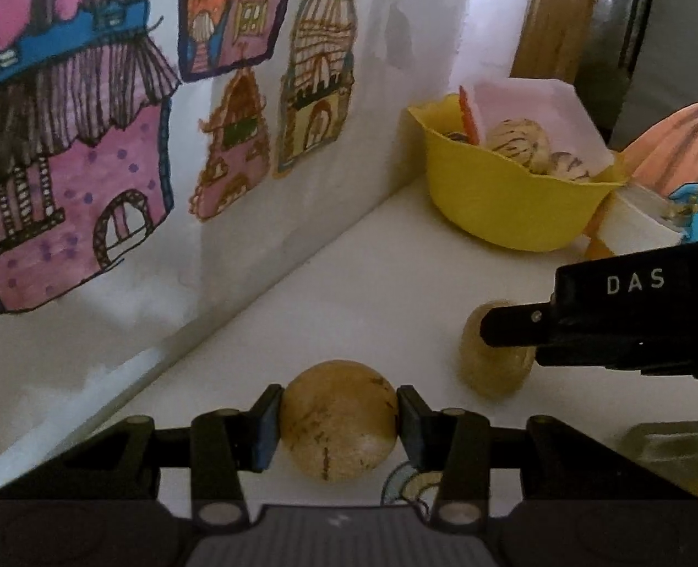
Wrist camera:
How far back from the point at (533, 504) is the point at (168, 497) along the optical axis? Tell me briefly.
7.7 centimeters.
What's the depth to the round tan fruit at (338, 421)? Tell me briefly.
About 12.1 centimeters from the camera.
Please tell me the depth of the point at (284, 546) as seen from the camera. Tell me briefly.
Its depth is about 4.9 centimeters.
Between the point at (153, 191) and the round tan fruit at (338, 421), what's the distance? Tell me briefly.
approx 9.6 centimeters
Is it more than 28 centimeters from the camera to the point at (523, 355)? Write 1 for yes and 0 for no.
0
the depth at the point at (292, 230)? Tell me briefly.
The point at (292, 230) sits about 24.2 centimeters away.
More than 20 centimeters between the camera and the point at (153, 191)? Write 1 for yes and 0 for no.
0
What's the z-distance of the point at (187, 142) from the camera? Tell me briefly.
12.4 centimeters, roughly.
